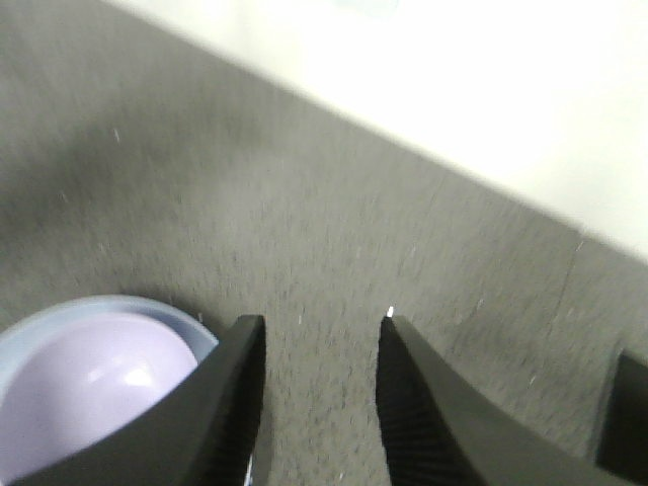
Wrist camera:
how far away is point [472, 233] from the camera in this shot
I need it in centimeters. Close to 47.2 centimeters.
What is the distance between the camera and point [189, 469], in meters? Its depth is about 0.060 meters.
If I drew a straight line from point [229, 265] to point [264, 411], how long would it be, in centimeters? About 12.6 centimeters, straight-line.
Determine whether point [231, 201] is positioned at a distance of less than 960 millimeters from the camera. Yes.
